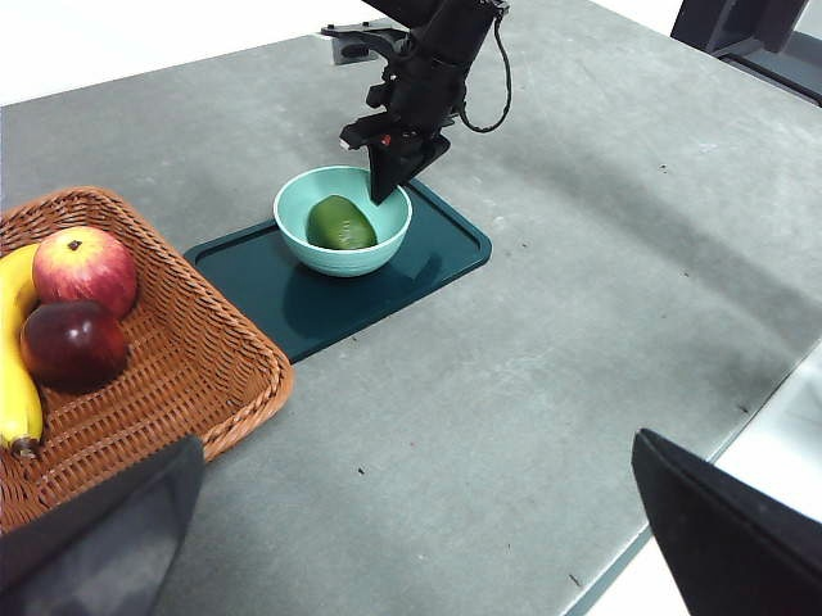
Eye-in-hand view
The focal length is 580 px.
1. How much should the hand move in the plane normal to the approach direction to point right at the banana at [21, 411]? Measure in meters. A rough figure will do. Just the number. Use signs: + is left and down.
+0.26, +0.12
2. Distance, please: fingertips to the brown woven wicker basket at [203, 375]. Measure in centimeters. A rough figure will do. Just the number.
37
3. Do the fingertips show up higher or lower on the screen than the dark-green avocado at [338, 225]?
lower
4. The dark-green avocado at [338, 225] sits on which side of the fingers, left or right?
left
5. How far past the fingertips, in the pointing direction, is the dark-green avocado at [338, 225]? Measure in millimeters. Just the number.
417
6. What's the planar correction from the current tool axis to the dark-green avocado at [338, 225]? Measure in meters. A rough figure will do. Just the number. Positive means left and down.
+0.08, +0.04
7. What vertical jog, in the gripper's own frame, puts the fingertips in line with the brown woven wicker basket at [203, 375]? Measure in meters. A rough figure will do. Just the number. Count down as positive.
+0.13
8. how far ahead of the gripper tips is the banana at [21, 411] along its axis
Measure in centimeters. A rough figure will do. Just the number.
23
